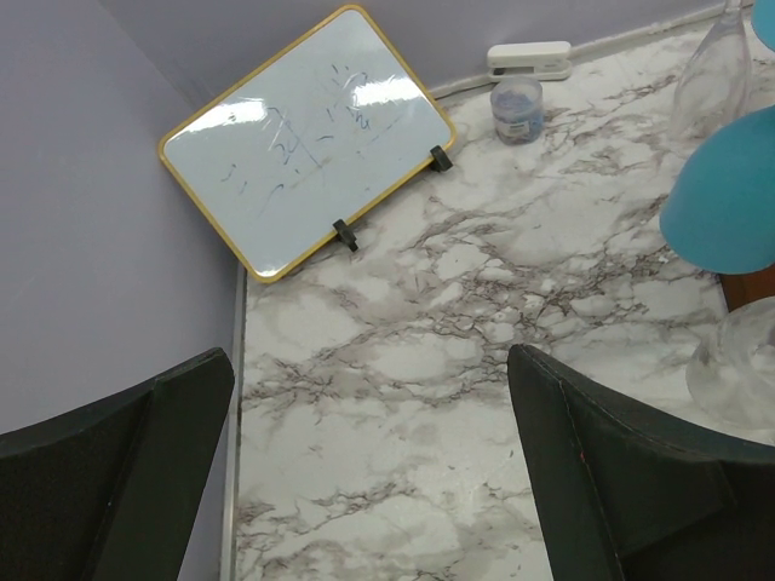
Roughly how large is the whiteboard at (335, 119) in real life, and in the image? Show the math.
Real size ≈ 29.4 cm
Endpoints: (208, 217), (406, 66)
Apparent size = sqrt((406 - 208)^2 + (217 - 66)^2) = 249 px
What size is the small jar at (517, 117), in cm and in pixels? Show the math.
Real size ≈ 7.5 cm
Endpoints: (515, 78), (519, 143)
Apparent size = sqrt((519 - 515)^2 + (143 - 78)^2) = 65 px
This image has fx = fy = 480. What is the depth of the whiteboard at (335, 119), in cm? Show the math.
Distance = focal length * real size / apparent size = 480 * 29.4 / 249 = 56.7 cm
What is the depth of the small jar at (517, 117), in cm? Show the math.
Distance = focal length * real size / apparent size = 480 * 7.5 / 65 = 55.4 cm
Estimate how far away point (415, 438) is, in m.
0.451
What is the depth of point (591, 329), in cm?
45.1
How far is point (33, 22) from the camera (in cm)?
41.8
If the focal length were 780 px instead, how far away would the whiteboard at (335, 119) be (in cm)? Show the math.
Distance = focal length * real size / apparent size = 780 * 29.4 / 249 = 92.1 cm
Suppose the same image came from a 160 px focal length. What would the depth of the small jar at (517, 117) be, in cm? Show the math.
Distance = focal length * real size / apparent size = 160 * 7.5 / 65 = 18.5 cm
